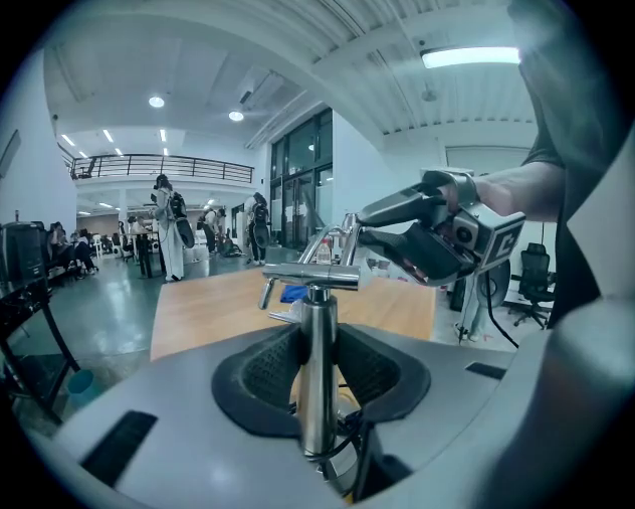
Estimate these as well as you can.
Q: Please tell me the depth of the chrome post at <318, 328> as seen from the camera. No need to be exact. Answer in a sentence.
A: The camera is 0.1 meters from the chrome post at <318, 328>.
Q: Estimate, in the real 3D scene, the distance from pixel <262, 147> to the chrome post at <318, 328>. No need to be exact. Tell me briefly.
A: Around 6.5 meters.
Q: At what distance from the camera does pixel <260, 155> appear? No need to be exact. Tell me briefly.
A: 4.9 meters.
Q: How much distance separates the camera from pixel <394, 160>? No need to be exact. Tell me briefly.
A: Looks like 2.4 meters.
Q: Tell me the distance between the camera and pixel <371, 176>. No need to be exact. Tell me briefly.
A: Somewhere near 2.7 meters.
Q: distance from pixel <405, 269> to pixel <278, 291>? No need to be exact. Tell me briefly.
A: Looks like 0.6 meters.
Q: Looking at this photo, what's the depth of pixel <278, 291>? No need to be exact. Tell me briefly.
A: About 0.6 meters.
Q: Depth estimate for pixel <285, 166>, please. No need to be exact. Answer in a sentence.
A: It's about 4.5 meters away.
